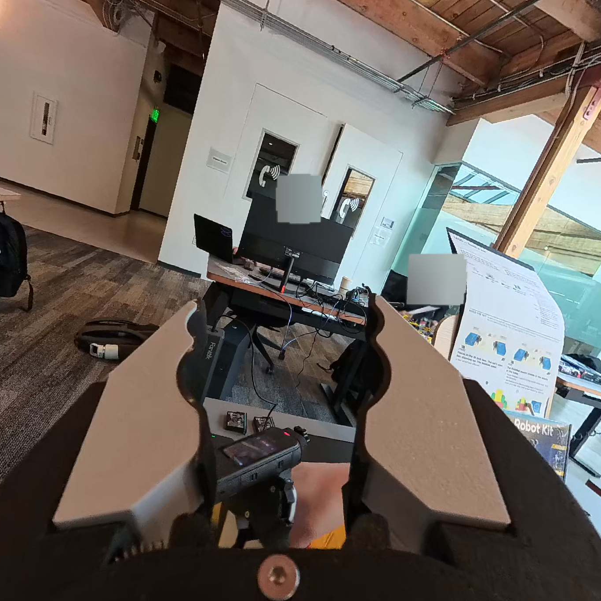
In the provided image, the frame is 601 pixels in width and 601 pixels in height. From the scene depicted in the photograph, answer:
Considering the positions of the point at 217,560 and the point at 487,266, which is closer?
the point at 217,560

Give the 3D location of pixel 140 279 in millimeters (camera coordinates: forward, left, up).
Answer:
(3682, 1697, 190)

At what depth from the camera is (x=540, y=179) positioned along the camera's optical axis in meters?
3.256

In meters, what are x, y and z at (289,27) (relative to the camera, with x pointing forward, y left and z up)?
(3.867, 0.129, 2.736)

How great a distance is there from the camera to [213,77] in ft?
13.450

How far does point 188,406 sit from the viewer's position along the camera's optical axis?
80mm

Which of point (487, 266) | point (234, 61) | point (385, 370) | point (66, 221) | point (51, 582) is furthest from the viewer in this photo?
point (66, 221)

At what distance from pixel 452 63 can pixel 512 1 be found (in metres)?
0.733

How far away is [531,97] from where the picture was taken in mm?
3640

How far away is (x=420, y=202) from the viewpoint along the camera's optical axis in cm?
512.4

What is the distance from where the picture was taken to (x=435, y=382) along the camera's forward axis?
8.9cm

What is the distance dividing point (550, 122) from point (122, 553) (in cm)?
578.7

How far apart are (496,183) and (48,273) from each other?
5.012 metres

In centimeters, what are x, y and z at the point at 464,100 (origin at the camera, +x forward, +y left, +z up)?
(464.2, -197.1, 239.0)

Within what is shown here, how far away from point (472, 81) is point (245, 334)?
4.571 m

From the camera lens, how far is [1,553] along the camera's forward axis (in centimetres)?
5.1

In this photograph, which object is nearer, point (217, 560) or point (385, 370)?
point (217, 560)

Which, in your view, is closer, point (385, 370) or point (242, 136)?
point (385, 370)

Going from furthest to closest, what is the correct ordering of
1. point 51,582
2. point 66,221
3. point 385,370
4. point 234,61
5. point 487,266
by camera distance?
point 66,221 → point 234,61 → point 487,266 → point 385,370 → point 51,582

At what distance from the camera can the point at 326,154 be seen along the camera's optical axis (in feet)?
15.117

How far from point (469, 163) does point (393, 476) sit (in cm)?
506.8

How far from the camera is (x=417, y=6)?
3.815 m
